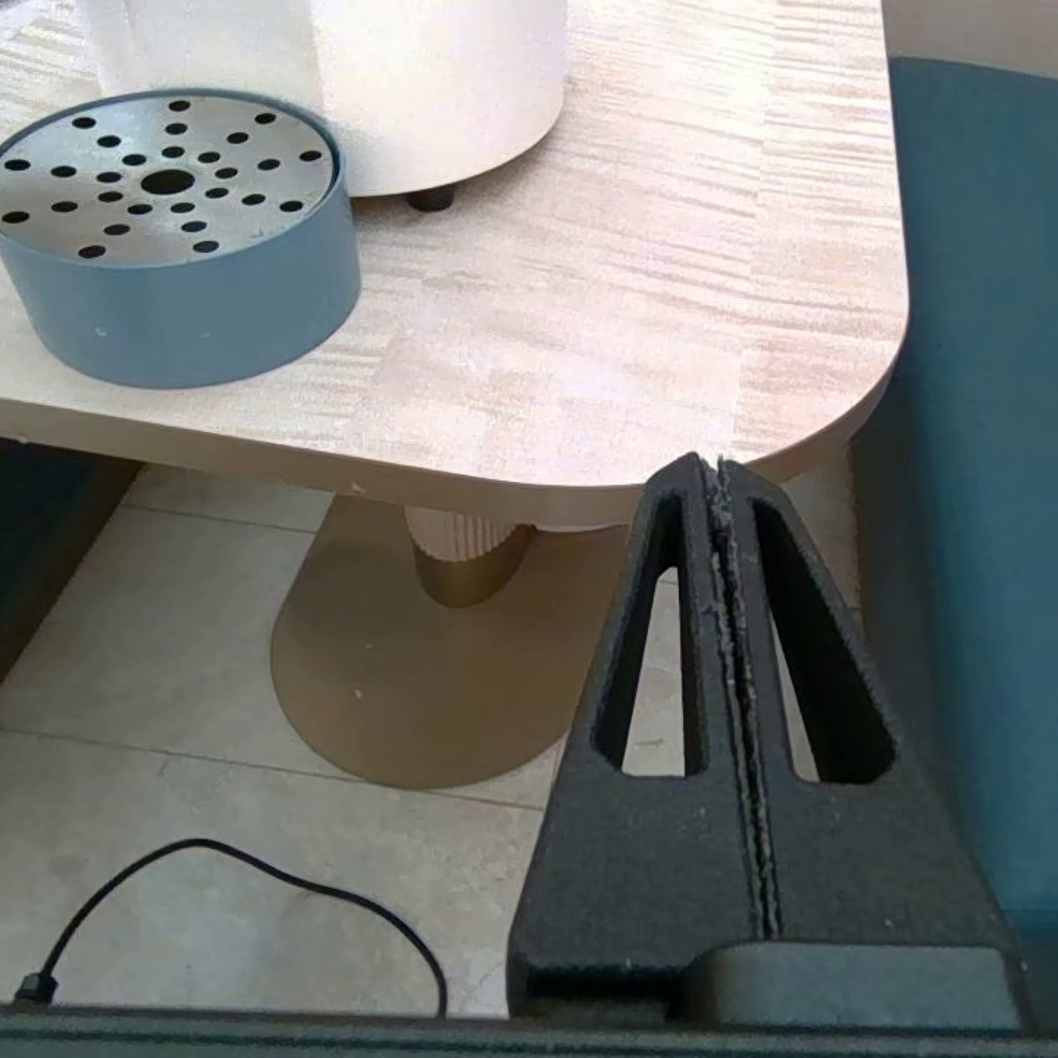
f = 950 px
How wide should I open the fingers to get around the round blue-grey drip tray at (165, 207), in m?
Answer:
Approximately 0.111 m
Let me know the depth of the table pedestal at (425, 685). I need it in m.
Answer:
Approximately 1.096 m
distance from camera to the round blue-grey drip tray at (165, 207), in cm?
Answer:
Approximately 31.5 cm
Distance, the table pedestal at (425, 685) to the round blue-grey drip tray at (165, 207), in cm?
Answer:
Approximately 83.5 cm
